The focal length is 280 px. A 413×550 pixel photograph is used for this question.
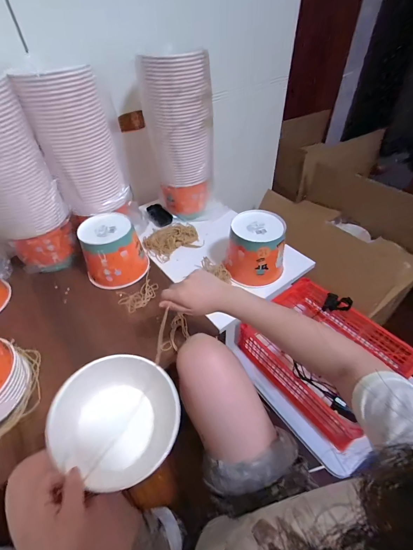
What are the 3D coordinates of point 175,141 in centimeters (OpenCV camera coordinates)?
(-8.4, -35.6, 73.5)

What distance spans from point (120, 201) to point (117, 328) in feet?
1.086

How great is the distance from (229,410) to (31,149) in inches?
26.56

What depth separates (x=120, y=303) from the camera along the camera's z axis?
68.4 centimetres

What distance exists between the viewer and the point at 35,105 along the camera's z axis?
0.557 metres

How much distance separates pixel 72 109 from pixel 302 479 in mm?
859

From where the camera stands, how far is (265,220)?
0.688m

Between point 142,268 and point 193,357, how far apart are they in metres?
0.344

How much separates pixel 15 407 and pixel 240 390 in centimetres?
41.3

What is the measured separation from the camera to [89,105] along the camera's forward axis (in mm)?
612

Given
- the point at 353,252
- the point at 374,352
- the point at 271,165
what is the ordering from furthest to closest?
1. the point at 271,165
2. the point at 353,252
3. the point at 374,352

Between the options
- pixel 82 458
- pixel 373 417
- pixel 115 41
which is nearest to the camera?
pixel 373 417

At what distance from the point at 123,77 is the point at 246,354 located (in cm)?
94.9

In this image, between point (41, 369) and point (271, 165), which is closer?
point (41, 369)

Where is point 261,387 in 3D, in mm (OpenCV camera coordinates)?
(193, 397, 970)

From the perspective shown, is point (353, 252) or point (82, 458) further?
point (353, 252)

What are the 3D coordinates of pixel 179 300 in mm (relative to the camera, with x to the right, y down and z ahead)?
(-43, 40, 446)

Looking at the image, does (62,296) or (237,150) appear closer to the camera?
(62,296)

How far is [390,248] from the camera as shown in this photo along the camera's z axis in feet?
3.532

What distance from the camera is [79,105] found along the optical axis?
0.598 metres

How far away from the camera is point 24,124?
22.54 inches

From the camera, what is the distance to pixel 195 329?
2.036ft

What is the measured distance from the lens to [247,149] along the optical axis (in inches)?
58.09
